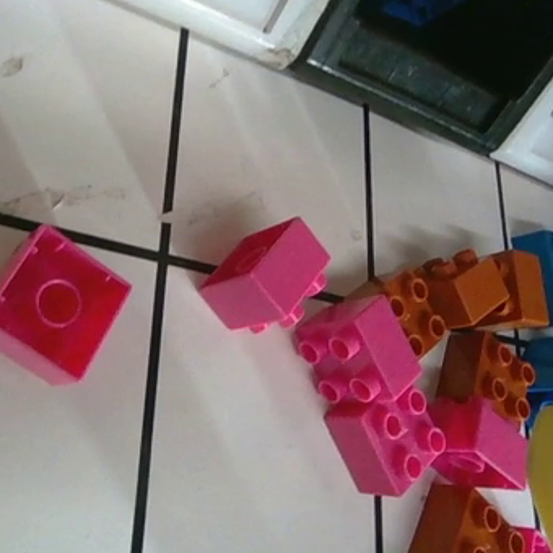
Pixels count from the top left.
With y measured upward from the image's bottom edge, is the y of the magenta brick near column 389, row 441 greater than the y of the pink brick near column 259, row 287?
no
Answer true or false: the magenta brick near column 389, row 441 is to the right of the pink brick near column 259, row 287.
true
